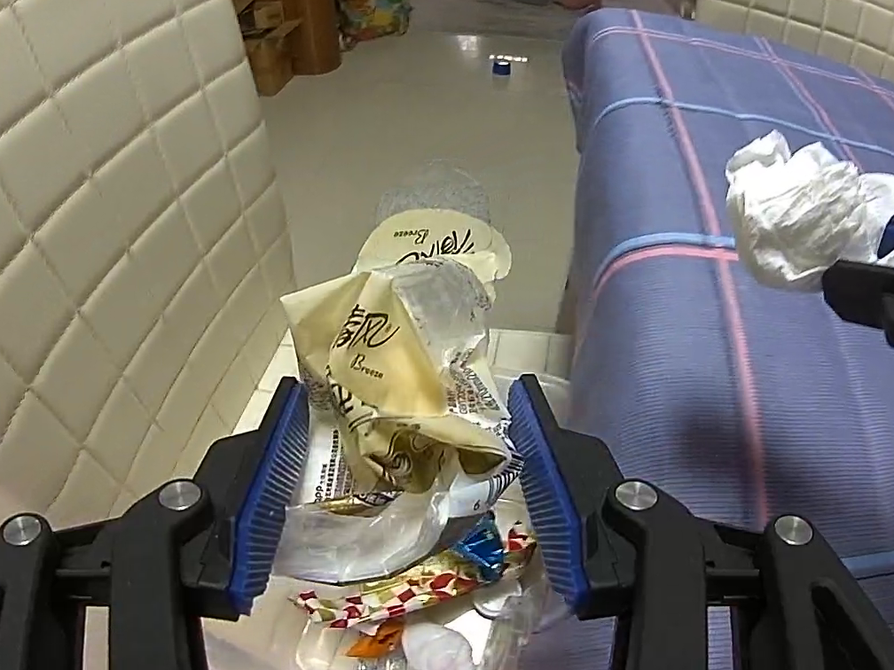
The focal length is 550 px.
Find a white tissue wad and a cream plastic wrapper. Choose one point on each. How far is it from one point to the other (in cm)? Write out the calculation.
White tissue wad: pixel (805, 212), depth ≈ 11.1 cm
Cream plastic wrapper: pixel (411, 452), depth ≈ 9.8 cm
Difference across the image ≈ 11.0 cm
Depth difference = 11.1 − 9.8 = 1.3 cm
Straight-line distance = √(difference across the image² + depth difference²) = √(11.0² + 1.3²) = 11.1 cm
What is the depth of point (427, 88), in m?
2.122
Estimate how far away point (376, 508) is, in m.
0.097
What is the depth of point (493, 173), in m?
1.668
